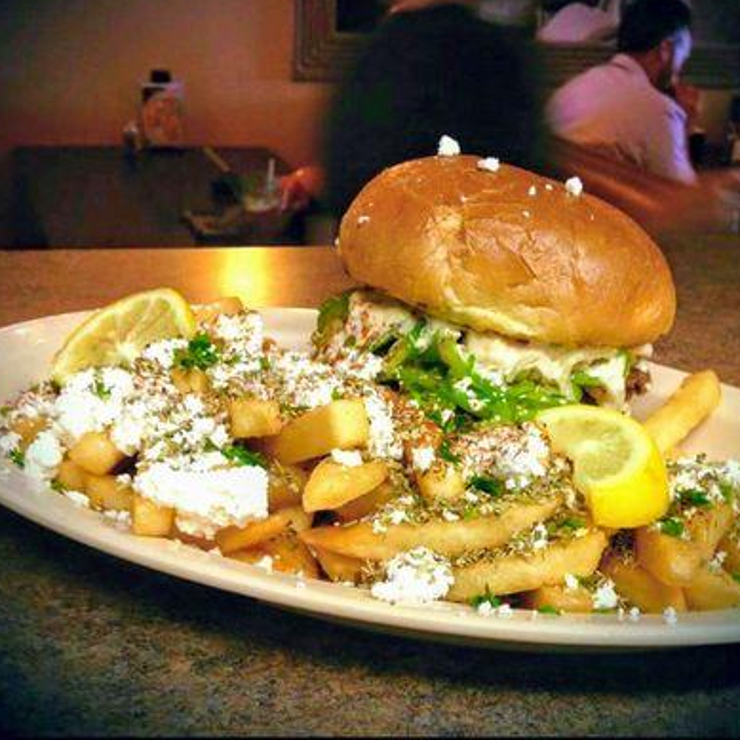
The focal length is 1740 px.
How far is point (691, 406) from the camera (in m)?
0.667
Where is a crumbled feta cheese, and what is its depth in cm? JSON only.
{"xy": [206, 495], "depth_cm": 51.8}
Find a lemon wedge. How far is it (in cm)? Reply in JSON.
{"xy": [124, 331], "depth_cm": 64.2}
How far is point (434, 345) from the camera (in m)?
0.632
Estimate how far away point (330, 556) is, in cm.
51.9
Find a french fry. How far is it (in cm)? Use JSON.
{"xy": [432, 533], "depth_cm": 51.5}
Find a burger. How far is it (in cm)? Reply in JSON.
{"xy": [493, 292], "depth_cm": 62.0}
